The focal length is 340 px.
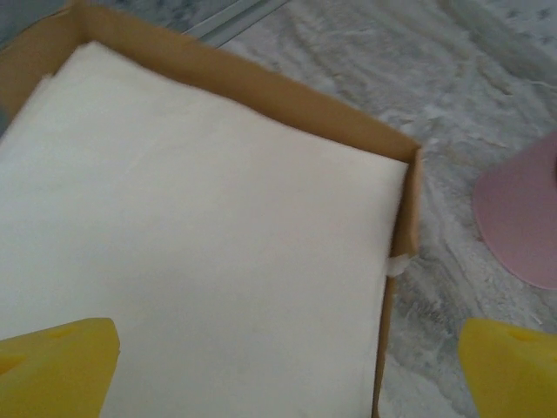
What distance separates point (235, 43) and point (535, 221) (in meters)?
0.249

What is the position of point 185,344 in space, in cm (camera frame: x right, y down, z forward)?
(-4.1, 5.7, 14.3)

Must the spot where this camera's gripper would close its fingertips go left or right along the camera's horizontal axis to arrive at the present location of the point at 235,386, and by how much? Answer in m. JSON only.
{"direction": "left", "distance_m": 0.021}

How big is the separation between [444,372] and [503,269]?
9.5 cm

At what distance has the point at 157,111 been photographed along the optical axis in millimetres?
184

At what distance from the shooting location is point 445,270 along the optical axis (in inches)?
9.20

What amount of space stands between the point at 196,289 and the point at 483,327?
0.113 m

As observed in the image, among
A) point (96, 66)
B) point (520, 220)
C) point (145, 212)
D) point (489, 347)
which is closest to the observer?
point (489, 347)

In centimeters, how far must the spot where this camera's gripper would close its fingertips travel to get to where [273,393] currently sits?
6.8

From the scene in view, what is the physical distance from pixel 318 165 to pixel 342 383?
0.377 ft

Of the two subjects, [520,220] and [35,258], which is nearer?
[35,258]

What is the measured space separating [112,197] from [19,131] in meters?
0.055

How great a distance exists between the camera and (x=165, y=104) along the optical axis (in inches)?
7.37

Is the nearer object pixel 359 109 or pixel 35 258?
pixel 35 258

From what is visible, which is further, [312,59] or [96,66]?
[312,59]

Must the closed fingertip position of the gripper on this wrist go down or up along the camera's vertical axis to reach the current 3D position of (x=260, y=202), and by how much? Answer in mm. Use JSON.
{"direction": "up", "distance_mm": 39}

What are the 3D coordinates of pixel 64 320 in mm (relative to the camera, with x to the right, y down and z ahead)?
(-87, 44, 135)

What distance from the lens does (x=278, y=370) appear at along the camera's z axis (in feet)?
0.491

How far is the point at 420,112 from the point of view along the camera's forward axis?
29.4cm

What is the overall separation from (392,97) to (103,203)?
24.1cm

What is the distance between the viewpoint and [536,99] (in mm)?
353

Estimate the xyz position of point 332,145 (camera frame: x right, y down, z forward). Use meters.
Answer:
(0.030, -0.038, 0.207)

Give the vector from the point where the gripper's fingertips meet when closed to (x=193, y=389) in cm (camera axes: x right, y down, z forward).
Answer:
(-3.7, 3.7, 4.3)

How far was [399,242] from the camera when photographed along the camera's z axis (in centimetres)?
18.7

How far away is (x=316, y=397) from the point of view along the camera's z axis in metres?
0.150

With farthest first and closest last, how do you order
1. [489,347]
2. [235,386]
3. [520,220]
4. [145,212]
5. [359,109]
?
1. [359,109]
2. [520,220]
3. [145,212]
4. [235,386]
5. [489,347]

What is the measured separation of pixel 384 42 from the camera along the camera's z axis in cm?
32.2
